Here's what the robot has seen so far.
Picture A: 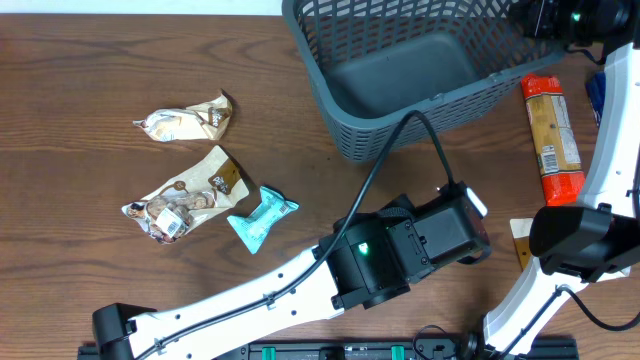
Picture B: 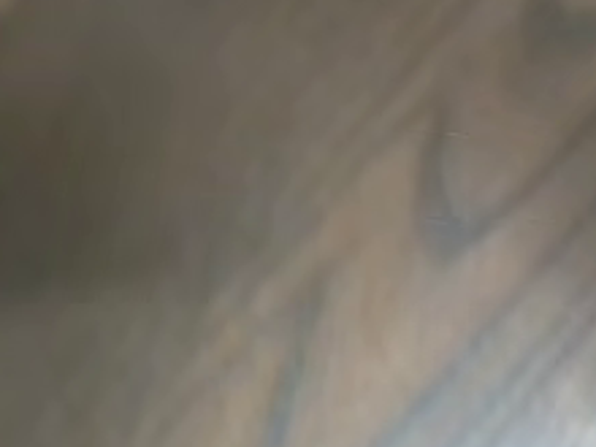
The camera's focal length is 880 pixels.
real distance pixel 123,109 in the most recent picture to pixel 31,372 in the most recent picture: 5 inches.
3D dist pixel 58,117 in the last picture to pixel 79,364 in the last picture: 4 inches.
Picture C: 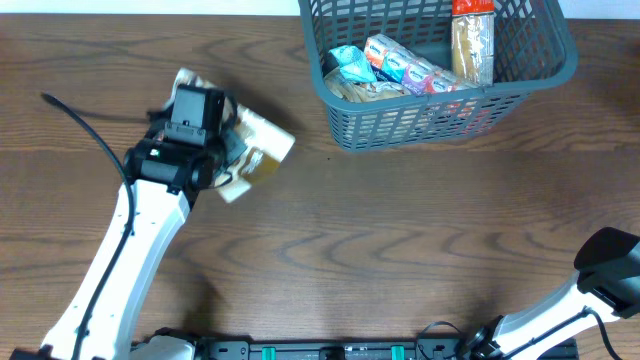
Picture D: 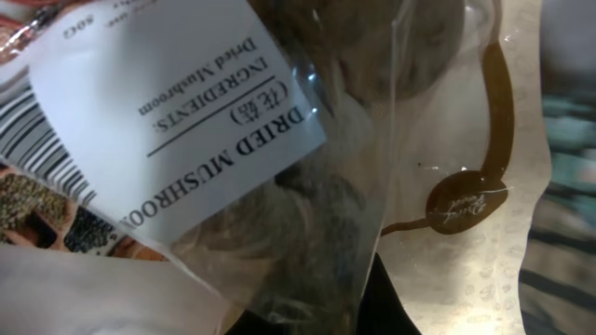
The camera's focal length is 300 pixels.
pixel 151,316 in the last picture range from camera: 10 inches.
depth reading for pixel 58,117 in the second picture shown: 15 inches.
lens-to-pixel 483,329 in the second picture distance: 14 inches.
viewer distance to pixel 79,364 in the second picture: 14 inches.
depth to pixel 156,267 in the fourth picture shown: 10 inches.
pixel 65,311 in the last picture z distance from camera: 9 inches.
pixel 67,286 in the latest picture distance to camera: 9 inches.
